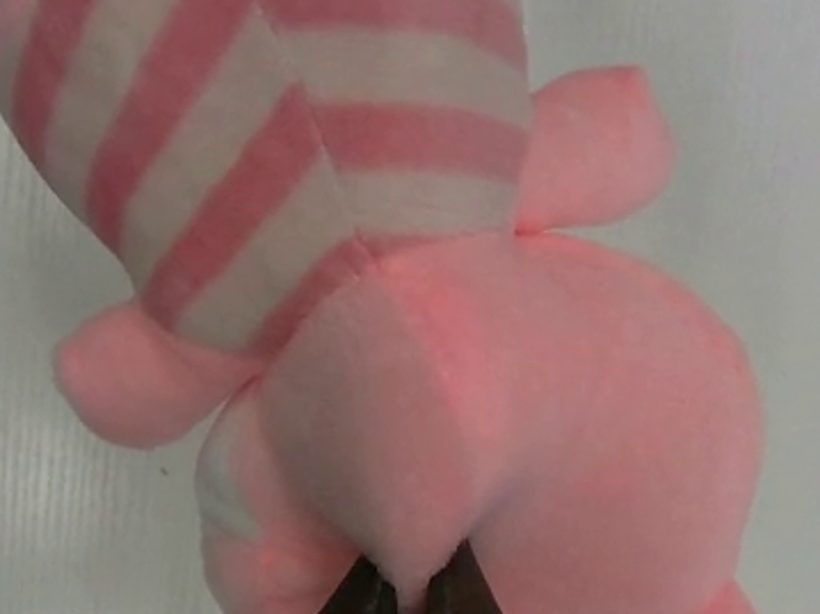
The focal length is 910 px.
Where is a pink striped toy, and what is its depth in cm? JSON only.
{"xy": [268, 83], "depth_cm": 12.3}
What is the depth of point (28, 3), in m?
0.13
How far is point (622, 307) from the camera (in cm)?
15.2
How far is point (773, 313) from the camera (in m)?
0.32
